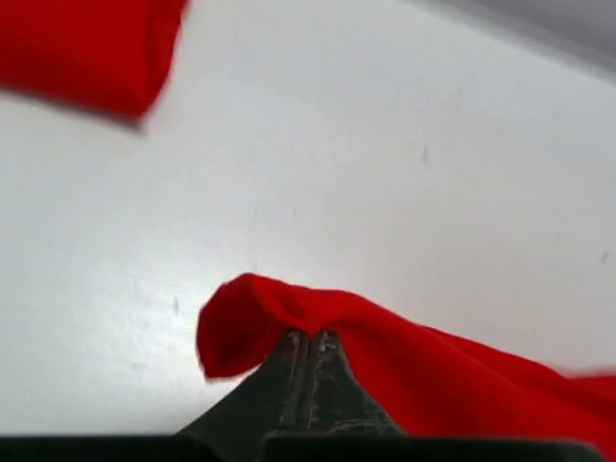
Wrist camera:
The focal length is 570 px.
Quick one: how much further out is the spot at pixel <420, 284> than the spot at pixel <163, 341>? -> 6.7 cm
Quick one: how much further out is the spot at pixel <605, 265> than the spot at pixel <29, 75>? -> 10.9 cm
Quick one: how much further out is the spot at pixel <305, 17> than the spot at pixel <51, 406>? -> 15.8 cm
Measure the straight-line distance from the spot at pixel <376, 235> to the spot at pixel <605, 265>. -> 23.8 cm
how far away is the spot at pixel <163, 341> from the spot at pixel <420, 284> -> 21.3 cm
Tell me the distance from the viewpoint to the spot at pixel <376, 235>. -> 47.7 cm
